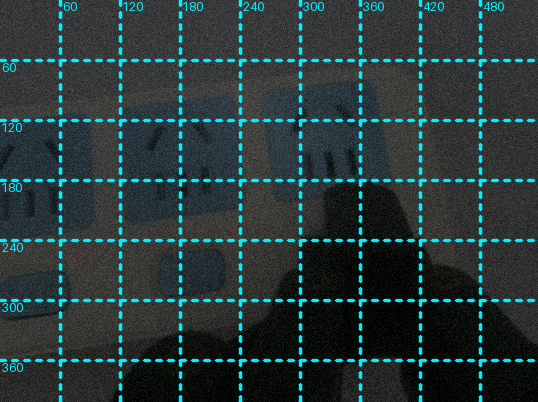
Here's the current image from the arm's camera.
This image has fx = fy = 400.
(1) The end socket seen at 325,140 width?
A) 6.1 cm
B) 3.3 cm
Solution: B)
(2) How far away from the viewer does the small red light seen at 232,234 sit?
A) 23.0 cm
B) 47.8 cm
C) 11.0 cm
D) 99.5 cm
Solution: C)
